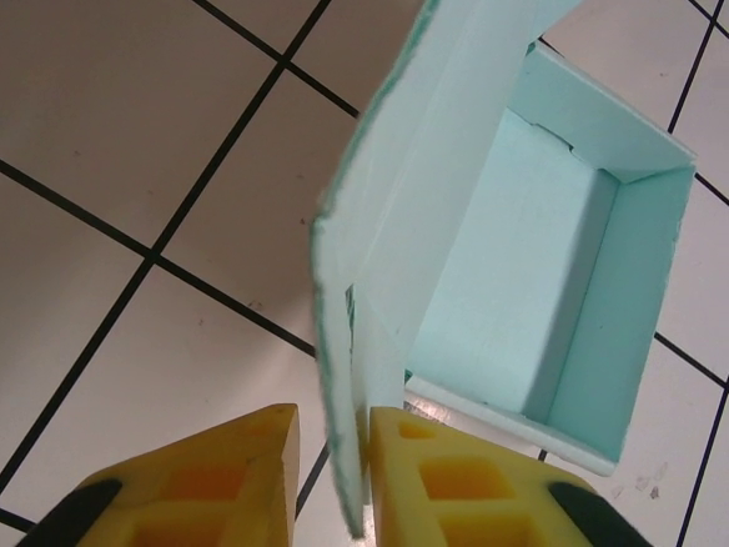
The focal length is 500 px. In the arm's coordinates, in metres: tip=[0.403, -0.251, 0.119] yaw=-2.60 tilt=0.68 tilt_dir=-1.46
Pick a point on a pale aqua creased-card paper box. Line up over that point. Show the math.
Pale aqua creased-card paper box: pixel (497, 222)
Going straight down, the gripper lands at: (245, 375)
Offset right in the image ≈ 0.119 m
Offset up in the image ≈ 0.068 m
Image right, in the arm's axes = (cos(yaw), sin(yaw)) = (cos(-2.60), sin(-2.60)) = (-0.857, -0.516)
Image up, in the arm's axes = (-sin(yaw), cos(yaw)) = (0.516, -0.857)
Move = offset right * image right + offset up * image up = 0.119 * (-0.857, -0.516) + 0.068 * (0.516, -0.857) = (-0.067, -0.120) m
Goal = tip + move = (0.403, -0.251) + (-0.067, -0.120) = (0.336, -0.371) m
Length of the move = sqrt((-0.067)^2 + (-0.120)^2) = 0.137 m
Lined up before the move (within 0.02 m)? 0.137 >= 0.02, so no
